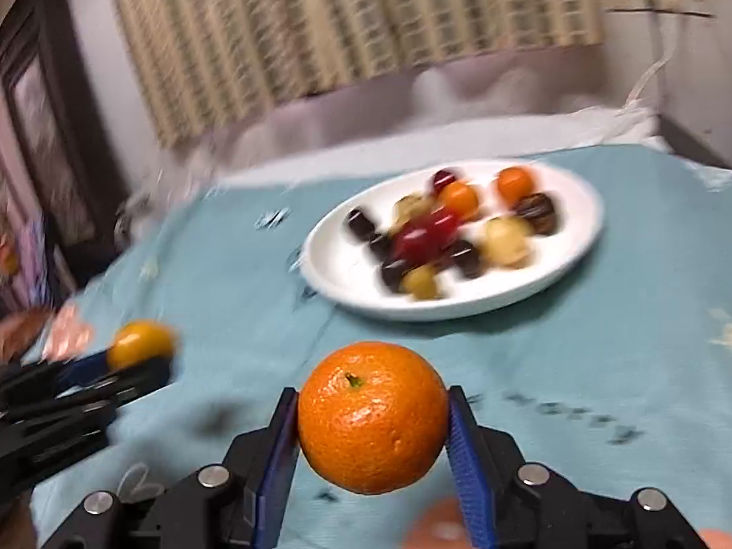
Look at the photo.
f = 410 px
> Please work out how wide the dimpled tangerine seen at (373, 417) is. Report lengths in centimeters.
Roughly 4cm.
> Depth estimate for the dimpled tangerine seen at (373, 417), please. Report lengths in centimeters.
Roughly 10cm.
